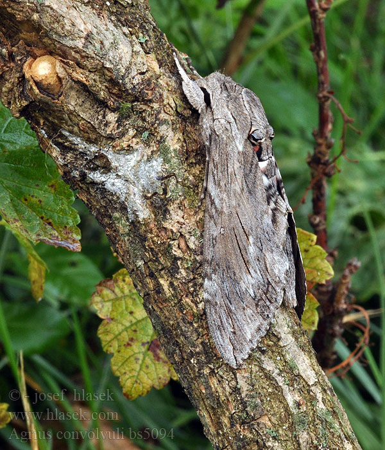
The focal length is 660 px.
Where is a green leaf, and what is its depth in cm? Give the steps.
Position in the image: (129, 337)
Opposite edges: (108, 279), (149, 391)
Apparent size = √((149 - 108)² + (391 - 279)²) = 119 px
True size ≈ 2.5 cm
Depth = focal length · true size / apparent size = 660 · 2.5 / 119 = 13.9 cm
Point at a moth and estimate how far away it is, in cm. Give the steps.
Position in the image: (244, 217)
Opposite edges: (221, 73), (249, 353)
Apparent size = √((249 - 221)² + (353 - 73)²) = 281 px
True size ≈ 5.1 cm
Depth = focal length · true size / apparent size = 660 · 5.1 / 281 = 12.0 cm
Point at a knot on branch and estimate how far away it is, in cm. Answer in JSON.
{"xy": [45, 74], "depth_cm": 10.5}
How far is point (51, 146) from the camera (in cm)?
11.1
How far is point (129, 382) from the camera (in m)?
0.135
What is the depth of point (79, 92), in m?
0.109
